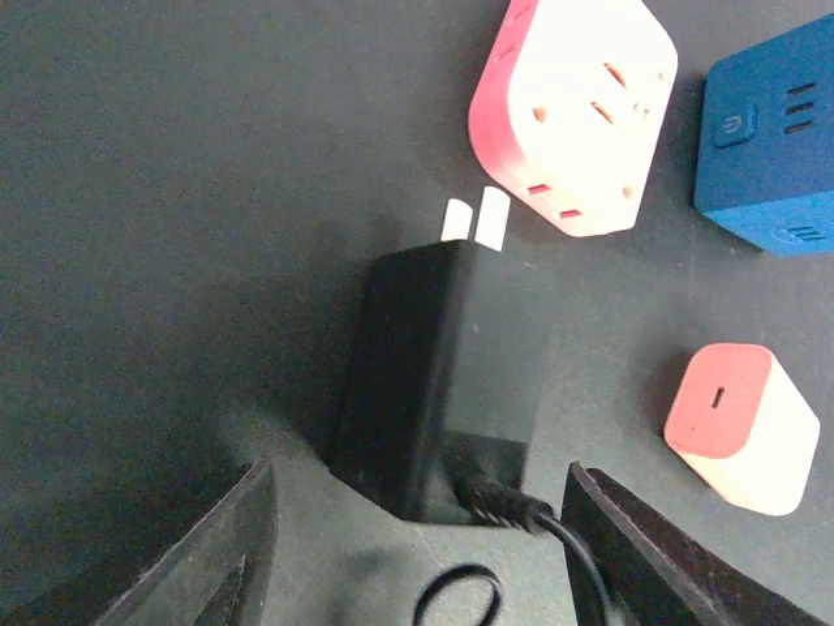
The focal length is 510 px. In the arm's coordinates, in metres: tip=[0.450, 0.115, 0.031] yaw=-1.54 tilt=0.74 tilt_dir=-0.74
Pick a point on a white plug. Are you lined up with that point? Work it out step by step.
White plug: at (575, 88)
Where the gripper would land if lowered straight down: (421, 493)
Error right in the image ~ 0.047 m
Error up in the image ~ 0.092 m
Image right, in the arm's axes = (cos(yaw), sin(yaw)) = (cos(-1.54), sin(-1.54)) = (0.031, -1.000)
Image up, in the arm's axes = (-sin(yaw), cos(yaw)) = (1.000, 0.031)
Move = error right * image right + error up * image up = 0.047 * (0.031, -1.000) + 0.092 * (1.000, 0.031) = (0.093, -0.044) m
Target = tip + move = (0.450, 0.115) + (0.093, -0.044) = (0.543, 0.071) m
Length of the move = sqrt(0.093**2 + (-0.044)**2) = 0.103 m
Lined up (within 0.02 m)? 0.103 >= 0.02, so no
